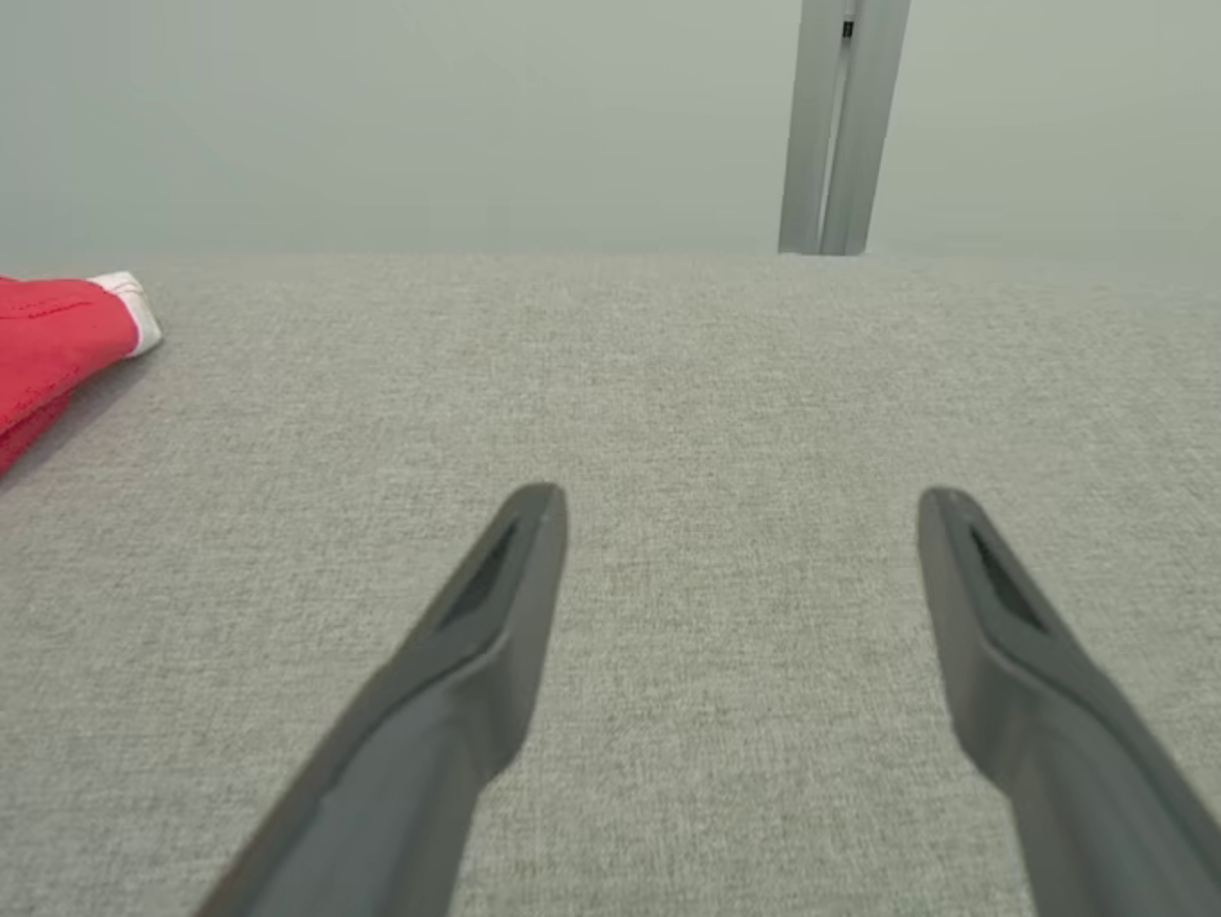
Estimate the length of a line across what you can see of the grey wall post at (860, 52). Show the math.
Actual span ≈ 7.7 cm
Endpoints: (797, 45), (899, 57)
Apparent span = √((899 − 797)² + (57 − 45)²) = 103 px
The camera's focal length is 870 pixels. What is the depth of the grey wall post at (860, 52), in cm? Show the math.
Distance from the camera = focal length × actual span ÷ apparent span = 870 × 7.7 ÷ 103 = 65.0 cm
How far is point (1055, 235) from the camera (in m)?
0.746
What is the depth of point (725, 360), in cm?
31.0
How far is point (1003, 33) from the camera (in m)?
0.644
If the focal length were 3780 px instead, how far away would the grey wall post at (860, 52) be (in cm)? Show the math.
Distance from the camera = focal length × actual span ÷ apparent span = 3780 × 7.7 ÷ 103 = 282.6 cm
